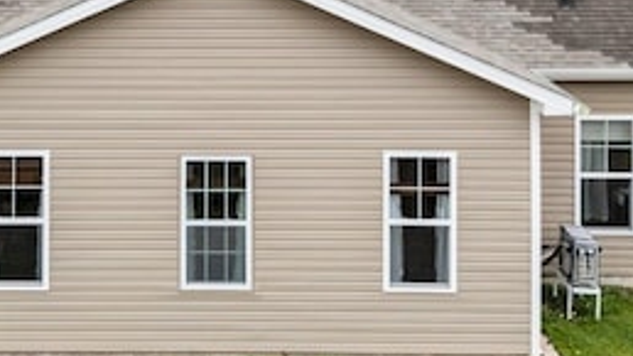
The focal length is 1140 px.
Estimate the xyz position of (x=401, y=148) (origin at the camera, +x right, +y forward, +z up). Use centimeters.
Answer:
(88, 1216, 32)

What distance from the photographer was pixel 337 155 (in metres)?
12.2

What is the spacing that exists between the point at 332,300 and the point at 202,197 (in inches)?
68.8

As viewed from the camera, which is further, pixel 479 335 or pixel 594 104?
pixel 594 104

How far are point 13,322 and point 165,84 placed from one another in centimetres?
299

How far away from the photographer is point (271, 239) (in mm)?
12173

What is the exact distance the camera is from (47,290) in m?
12.0

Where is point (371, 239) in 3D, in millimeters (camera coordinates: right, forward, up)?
(570, 12211, -639)

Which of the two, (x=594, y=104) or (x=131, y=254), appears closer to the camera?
(x=131, y=254)

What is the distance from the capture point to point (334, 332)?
40.2ft

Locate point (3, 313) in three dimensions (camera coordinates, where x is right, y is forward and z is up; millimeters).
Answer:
(-3315, 12009, -1433)

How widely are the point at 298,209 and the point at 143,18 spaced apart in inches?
102

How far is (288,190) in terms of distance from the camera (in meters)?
12.2

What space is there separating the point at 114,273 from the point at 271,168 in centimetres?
201

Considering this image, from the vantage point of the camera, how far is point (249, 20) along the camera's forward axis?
11.9 metres

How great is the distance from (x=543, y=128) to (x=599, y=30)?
5.39 feet

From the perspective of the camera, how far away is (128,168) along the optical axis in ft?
39.4

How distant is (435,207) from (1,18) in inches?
275

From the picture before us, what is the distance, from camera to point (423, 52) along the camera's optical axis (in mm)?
11957

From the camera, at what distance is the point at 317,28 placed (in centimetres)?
1201

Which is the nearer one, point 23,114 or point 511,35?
point 23,114
